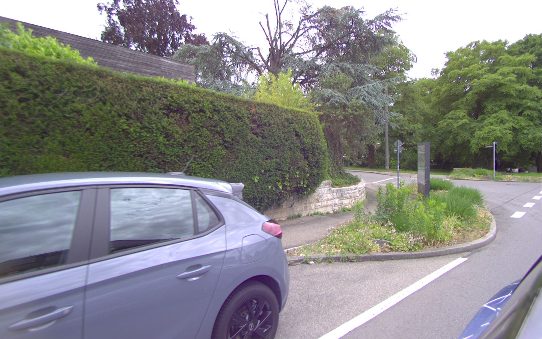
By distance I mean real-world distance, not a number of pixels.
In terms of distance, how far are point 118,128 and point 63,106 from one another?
2.39 feet

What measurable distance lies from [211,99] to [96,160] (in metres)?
2.23

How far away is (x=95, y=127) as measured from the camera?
164 inches

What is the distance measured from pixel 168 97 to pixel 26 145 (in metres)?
2.07

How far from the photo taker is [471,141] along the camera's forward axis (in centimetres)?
3045

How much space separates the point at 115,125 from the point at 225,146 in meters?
2.00

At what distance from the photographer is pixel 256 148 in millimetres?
6093

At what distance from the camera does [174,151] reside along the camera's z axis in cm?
494

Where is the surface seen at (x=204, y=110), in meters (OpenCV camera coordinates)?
(-1.20, -1.02, 5.33)

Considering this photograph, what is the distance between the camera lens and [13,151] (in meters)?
3.59

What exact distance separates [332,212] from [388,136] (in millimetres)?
25681

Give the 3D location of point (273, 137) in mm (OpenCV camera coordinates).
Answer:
(148, -627, 6382)

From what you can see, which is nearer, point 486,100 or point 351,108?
point 351,108

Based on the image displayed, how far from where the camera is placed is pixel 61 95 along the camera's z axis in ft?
12.9

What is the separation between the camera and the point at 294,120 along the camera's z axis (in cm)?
692

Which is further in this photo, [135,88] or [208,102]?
[208,102]

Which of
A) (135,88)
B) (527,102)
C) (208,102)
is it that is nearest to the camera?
(135,88)

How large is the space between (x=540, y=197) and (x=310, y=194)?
487 inches

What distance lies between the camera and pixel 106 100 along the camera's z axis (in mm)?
4276

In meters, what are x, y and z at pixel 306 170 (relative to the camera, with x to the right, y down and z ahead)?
(1.02, 0.10, 7.32)

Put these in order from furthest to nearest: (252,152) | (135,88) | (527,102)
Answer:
(527,102)
(252,152)
(135,88)

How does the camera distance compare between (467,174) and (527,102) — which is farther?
(527,102)

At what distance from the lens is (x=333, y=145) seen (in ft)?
37.2
